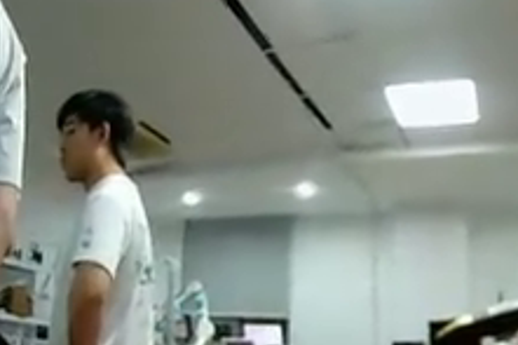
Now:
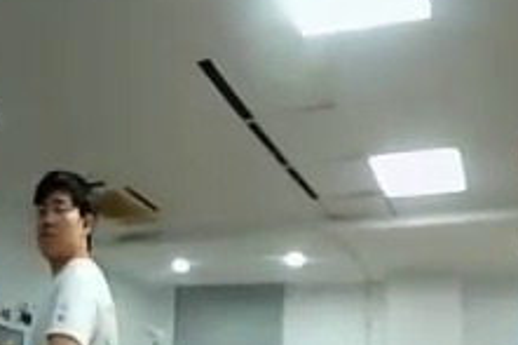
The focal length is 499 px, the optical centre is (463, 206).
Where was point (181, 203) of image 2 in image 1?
[194, 135]
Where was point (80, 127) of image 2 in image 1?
[96, 63]
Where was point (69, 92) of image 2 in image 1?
[86, 28]
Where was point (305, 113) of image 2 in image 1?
[324, 44]
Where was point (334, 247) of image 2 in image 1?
[344, 178]
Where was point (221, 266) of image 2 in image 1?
[231, 198]
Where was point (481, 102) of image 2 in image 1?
[498, 35]
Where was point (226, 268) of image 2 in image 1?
[236, 200]
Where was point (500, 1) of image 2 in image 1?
out of view
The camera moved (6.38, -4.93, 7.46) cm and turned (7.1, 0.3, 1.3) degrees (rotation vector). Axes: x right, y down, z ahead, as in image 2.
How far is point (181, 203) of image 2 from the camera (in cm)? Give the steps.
Match in image 1: (194, 135)
Lens distortion: too large to triangulate
Estimated depth ≈ 353.5 cm
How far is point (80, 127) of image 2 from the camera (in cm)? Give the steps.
Match in image 1: (96, 63)
Lens distortion: too large to triangulate
Estimated depth ≈ 242.2 cm
